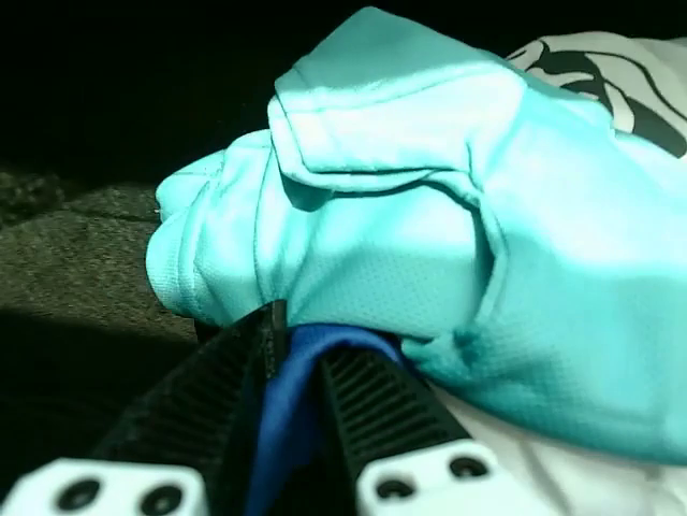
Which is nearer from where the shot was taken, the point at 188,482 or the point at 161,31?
the point at 188,482

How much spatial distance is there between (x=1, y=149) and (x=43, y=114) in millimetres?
27

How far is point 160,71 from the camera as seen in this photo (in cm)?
24.7

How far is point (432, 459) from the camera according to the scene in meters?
0.078

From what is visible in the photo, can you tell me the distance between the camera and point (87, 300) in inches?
9.38

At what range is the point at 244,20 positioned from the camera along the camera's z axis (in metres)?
0.248

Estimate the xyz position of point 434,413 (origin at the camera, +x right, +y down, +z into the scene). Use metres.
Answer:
(0.017, 0.030, 0.092)

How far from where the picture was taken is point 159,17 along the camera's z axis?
247 millimetres

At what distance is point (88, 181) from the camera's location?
24.3cm

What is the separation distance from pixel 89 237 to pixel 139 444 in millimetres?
189

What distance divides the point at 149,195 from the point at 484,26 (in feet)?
0.624

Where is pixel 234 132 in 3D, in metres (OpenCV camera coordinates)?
(-0.055, -0.063, 0.246)

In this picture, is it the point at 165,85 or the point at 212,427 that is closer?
the point at 212,427

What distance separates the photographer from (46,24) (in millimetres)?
244

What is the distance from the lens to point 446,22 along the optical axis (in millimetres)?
248

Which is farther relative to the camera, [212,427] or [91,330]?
[91,330]

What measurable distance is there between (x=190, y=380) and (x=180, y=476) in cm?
2.9
